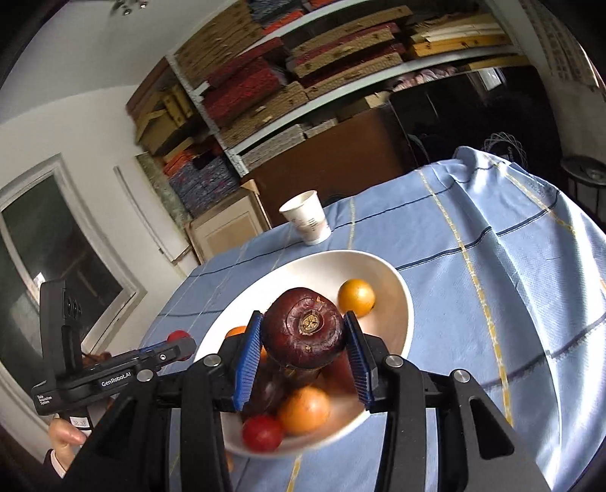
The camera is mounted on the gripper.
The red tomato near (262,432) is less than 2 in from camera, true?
no

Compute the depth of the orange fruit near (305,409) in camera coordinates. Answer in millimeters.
approximately 134 mm

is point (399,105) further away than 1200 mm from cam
no

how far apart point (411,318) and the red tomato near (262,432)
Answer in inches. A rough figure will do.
approximately 5 in

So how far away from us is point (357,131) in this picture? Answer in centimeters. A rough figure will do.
approximately 101 cm

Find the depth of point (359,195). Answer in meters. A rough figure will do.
approximately 0.47 m

